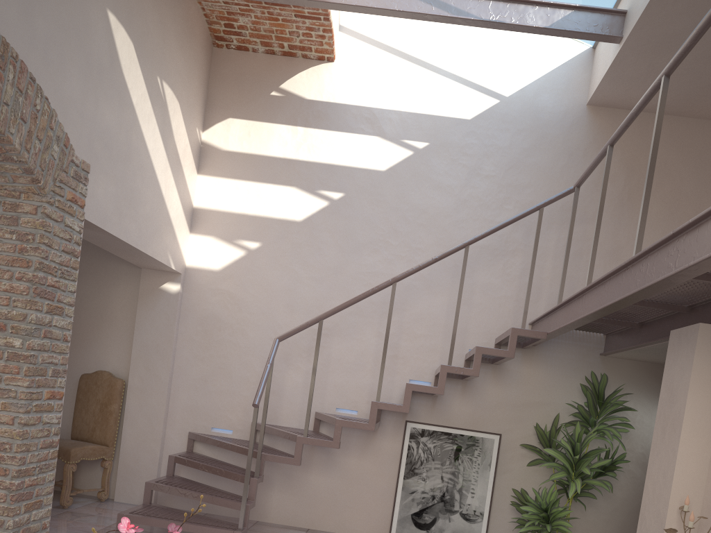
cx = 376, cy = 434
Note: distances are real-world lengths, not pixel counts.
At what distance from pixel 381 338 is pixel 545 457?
1866 mm

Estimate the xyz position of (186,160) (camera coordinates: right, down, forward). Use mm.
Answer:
(-1707, -2457, 5643)

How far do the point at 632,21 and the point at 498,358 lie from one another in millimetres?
2640

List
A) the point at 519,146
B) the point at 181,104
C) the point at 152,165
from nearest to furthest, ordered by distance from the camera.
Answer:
the point at 152,165
the point at 181,104
the point at 519,146

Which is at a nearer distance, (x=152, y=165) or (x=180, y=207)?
(x=152, y=165)

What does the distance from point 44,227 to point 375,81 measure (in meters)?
3.53

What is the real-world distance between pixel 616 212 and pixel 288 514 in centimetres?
417

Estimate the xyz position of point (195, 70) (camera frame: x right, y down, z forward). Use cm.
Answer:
(-160, -321, 555)

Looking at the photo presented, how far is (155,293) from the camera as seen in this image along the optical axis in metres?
5.94

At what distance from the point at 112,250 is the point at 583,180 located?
12.3ft

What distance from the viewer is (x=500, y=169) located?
5.81m

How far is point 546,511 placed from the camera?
17.1 feet

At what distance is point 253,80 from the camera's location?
588 centimetres

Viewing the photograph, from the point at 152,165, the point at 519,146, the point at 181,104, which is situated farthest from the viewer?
the point at 519,146

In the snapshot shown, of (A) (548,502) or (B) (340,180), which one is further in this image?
(B) (340,180)

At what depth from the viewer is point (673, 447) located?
367 cm

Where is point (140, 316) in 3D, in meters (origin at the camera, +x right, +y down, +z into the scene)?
(-2.23, -1.11, 5.95)

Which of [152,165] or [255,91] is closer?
[152,165]

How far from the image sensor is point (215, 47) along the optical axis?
19.3 ft

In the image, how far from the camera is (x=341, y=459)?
602 centimetres

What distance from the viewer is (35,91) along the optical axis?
345 cm

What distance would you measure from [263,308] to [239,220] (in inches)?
33.8

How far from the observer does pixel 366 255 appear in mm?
5913
